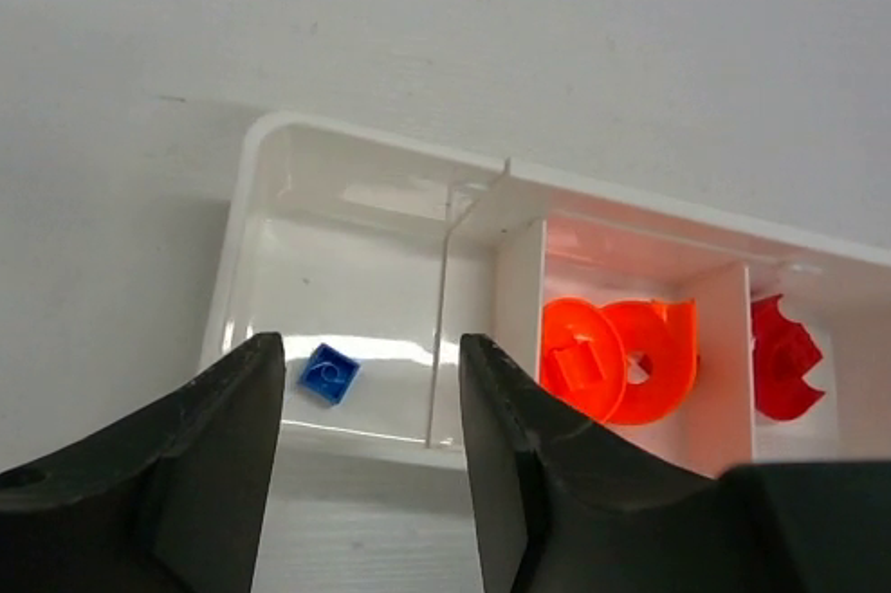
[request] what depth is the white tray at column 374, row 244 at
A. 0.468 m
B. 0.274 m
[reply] B.
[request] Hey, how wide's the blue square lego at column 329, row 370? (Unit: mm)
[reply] 18 mm
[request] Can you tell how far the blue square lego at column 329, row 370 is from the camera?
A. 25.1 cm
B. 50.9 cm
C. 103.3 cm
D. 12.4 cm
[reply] A.
